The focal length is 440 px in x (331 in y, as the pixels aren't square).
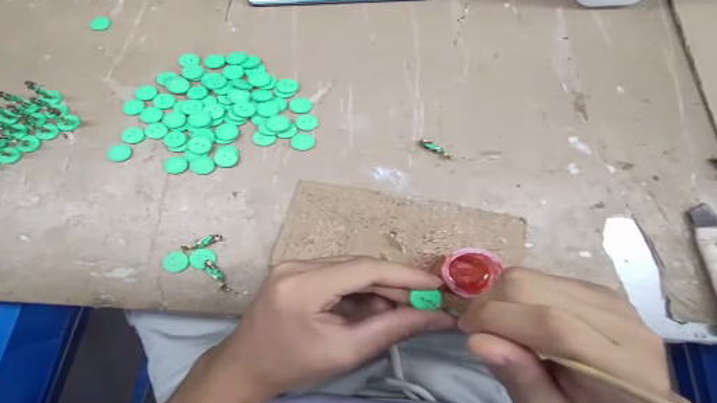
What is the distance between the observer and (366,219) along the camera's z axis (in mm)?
320

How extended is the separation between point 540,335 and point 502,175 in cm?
17.9

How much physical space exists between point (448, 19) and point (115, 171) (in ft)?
1.044

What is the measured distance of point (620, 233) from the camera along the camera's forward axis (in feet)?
1.115

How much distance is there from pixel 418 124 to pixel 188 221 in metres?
0.196

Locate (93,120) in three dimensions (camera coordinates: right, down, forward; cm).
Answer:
(-20.9, -8.3, 31.7)

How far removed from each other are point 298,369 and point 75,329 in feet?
1.279

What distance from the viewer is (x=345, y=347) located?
9.58 inches

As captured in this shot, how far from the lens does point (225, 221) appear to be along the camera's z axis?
31.3 cm

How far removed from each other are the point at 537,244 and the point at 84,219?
1.049 feet

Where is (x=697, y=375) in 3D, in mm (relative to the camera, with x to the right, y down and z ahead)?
(350, 234, 565)

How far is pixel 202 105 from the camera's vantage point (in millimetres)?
323

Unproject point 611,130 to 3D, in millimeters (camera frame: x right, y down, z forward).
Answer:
(189, -74, 354)

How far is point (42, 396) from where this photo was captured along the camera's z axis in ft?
1.555

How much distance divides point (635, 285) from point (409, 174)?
0.172m

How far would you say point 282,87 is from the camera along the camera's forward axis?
13.08 inches

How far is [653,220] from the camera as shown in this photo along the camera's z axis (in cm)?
34.2

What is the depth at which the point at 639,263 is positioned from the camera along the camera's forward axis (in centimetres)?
33.7
